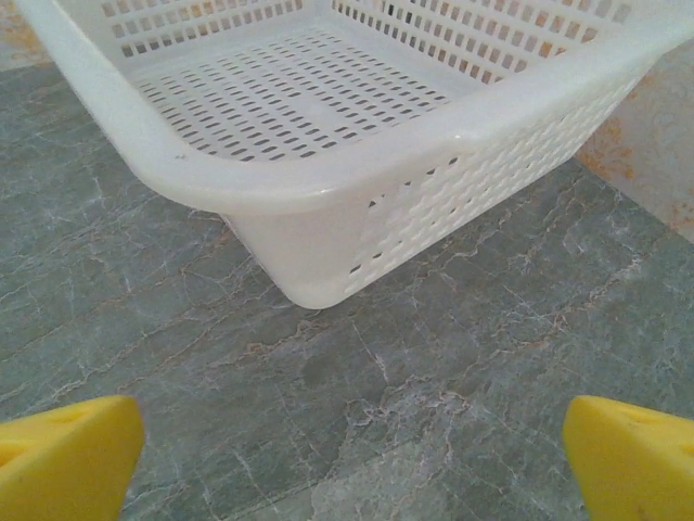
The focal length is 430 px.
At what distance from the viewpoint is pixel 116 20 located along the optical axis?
310 mm

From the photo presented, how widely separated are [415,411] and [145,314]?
124mm

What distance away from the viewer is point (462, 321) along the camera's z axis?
184 millimetres

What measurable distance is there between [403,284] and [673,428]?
0.129 m

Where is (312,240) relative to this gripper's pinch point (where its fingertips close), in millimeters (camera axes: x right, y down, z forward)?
(-11, -40, 28)

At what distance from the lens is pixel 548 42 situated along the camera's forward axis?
247 mm

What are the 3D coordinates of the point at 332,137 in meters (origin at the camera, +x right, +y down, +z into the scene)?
(-0.012, -0.075, 0.267)

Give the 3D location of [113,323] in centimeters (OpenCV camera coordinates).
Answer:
(-10.5, 3.0, 18.6)

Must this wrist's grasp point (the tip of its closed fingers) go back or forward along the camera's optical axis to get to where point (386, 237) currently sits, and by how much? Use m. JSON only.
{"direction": "forward", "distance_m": 0.056}

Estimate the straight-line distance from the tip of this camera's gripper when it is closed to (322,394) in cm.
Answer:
7.4

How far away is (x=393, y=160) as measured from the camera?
88 millimetres

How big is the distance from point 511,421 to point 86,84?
175mm

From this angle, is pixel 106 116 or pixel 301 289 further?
pixel 301 289

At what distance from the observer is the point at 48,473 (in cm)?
6.7

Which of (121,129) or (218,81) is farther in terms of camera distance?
(218,81)

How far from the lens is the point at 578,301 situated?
190 millimetres

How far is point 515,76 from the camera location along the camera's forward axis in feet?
0.359

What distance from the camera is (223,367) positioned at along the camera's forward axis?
6.76 inches

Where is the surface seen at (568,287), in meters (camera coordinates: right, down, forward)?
(0.101, 0.014, 0.196)

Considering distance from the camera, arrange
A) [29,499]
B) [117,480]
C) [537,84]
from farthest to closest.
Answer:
[537,84], [117,480], [29,499]

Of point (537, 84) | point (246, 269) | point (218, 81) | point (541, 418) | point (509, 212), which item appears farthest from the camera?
point (218, 81)

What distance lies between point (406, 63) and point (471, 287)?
0.210 meters

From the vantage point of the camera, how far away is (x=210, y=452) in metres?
0.150

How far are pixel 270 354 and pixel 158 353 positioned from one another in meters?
0.047

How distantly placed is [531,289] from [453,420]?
75mm

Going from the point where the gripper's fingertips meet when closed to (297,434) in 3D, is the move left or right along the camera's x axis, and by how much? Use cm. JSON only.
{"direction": "left", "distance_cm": 2.0}

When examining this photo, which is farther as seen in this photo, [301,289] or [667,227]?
[667,227]
